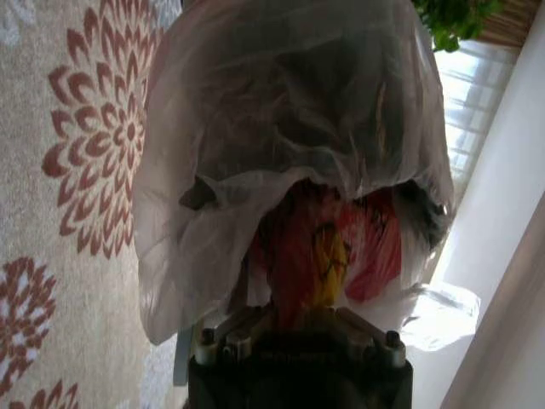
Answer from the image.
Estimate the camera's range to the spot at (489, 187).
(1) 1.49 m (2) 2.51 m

(2) 2.51 m

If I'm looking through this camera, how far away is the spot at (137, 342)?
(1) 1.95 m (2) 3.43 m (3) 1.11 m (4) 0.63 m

(3) 1.11 m

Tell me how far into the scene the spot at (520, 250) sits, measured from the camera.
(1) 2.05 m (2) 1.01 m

(1) 2.05 m

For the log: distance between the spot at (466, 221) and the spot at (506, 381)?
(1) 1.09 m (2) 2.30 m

(1) 1.09 m

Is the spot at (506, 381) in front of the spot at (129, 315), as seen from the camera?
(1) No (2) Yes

(1) No

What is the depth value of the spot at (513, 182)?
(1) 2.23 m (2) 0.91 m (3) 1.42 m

(1) 2.23 m

